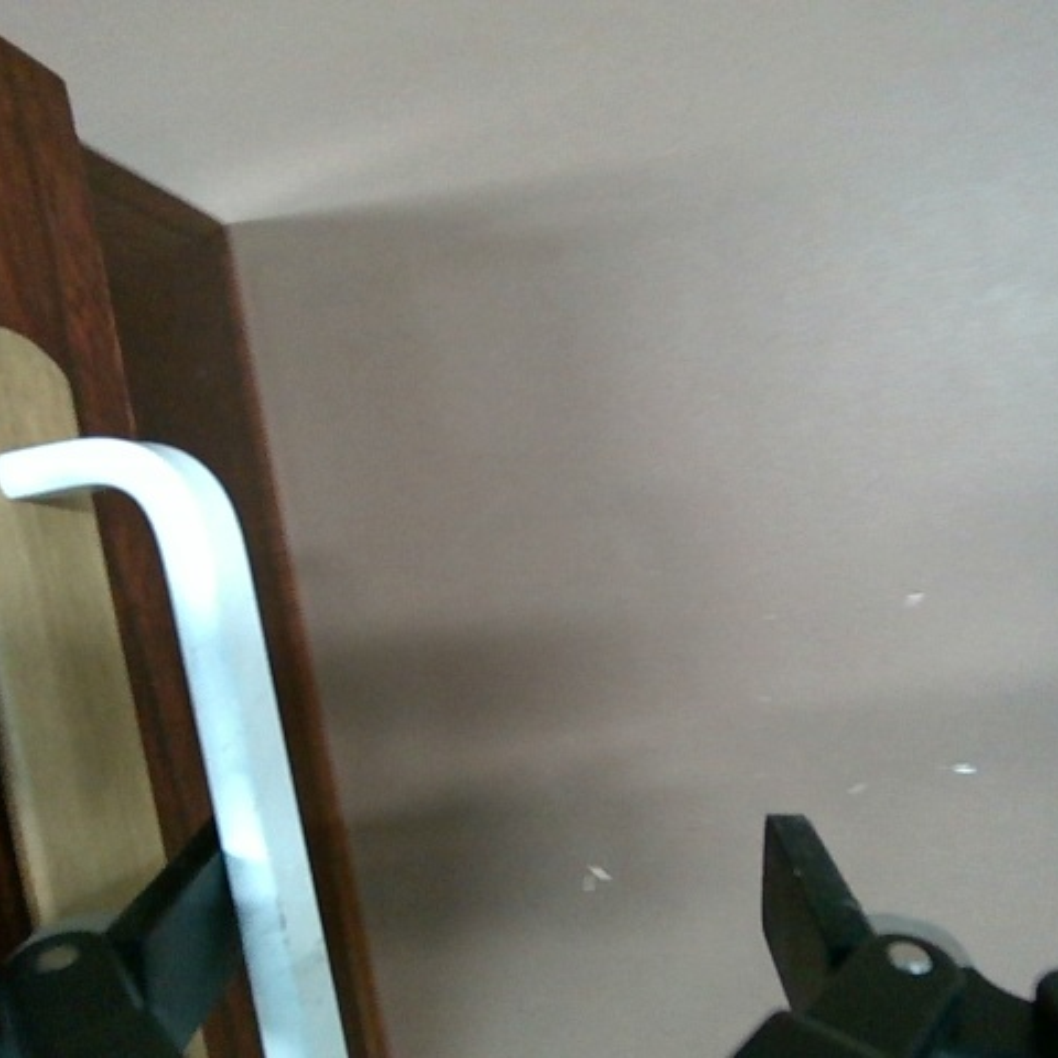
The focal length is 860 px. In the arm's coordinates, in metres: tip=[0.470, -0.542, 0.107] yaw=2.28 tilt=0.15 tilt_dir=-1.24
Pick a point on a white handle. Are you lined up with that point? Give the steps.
White handle: at (186, 501)
Spot straight below the gripper: (586, 714)
Gap right in the picture ≈ -0.040 m
Gap up in the picture ≈ 0.070 m
Picture right, in the arm's axes = (cos(yaw), sin(yaw)) = (cos(2.28), sin(2.28)) = (-0.651, 0.759)
Picture up, in the arm's axes = (-sin(yaw), cos(yaw)) = (-0.759, -0.651)
Move = gap right × picture right + gap up × picture up = -0.040 × (-0.651, 0.759) + 0.070 × (-0.759, -0.651) = (-0.027, -0.076) m
Target = tip + move = (0.470, -0.542) + (-0.027, -0.076) = (0.443, -0.618) m
Distance to move = √((-0.027)² + (-0.076)²) = 0.081 m
Lined up (within 0.02 m)? 0.081 ≥ 0.02, so no
